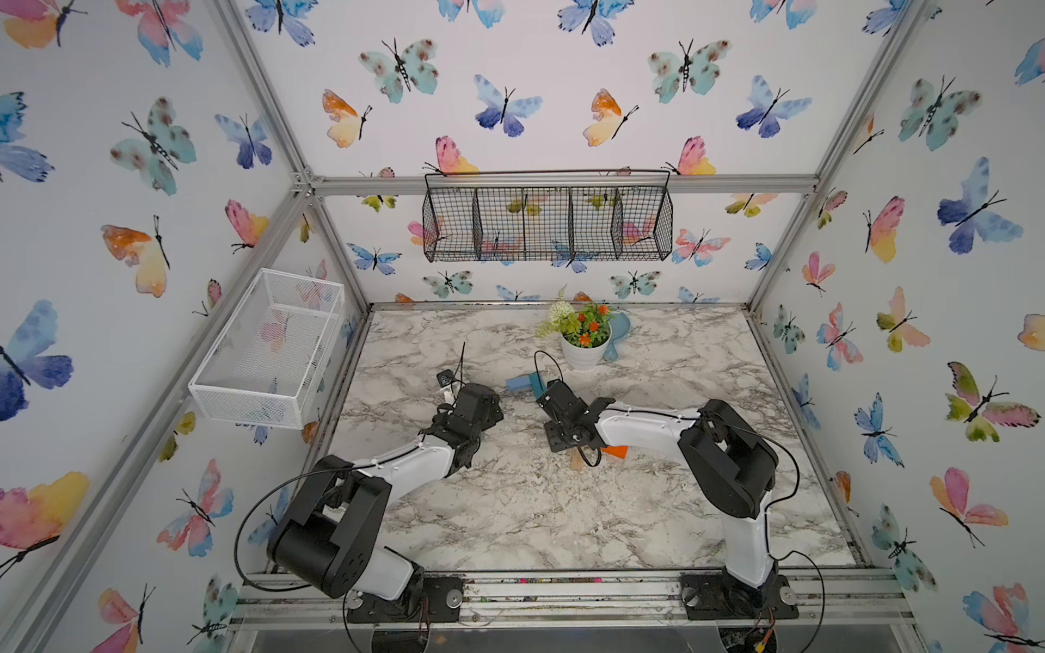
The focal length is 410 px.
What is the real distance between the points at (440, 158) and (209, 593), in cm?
94.0
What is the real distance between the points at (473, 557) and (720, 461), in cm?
53.8
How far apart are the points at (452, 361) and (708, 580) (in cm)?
76.6
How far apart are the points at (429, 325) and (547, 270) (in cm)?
37.9
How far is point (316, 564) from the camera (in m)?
0.431
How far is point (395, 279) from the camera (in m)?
1.202
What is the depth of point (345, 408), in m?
1.023
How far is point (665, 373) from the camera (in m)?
1.088
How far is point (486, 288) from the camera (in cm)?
123.7
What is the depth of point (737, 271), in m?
1.186
